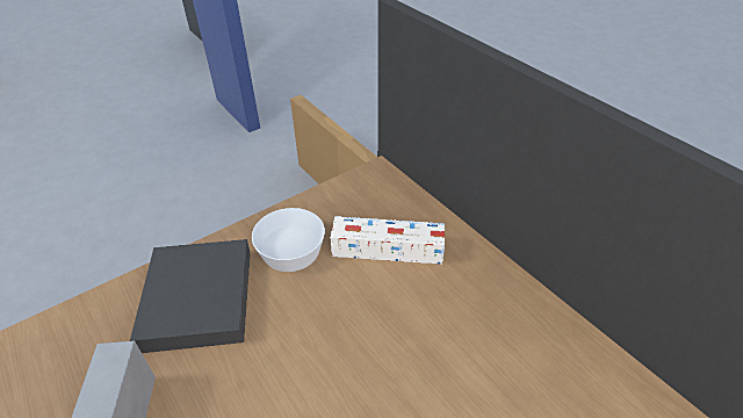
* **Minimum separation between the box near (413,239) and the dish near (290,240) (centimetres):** 1 cm
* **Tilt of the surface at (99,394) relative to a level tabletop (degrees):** 0°
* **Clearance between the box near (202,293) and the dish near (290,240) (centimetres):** 1 cm
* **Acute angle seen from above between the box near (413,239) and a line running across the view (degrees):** 6°
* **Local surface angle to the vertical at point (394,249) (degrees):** 0°
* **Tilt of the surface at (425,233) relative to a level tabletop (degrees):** 0°
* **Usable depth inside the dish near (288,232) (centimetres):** 3 cm
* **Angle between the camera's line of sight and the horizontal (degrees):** 43°
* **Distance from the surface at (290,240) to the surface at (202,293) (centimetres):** 15 cm
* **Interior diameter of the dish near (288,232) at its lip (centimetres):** 10 cm
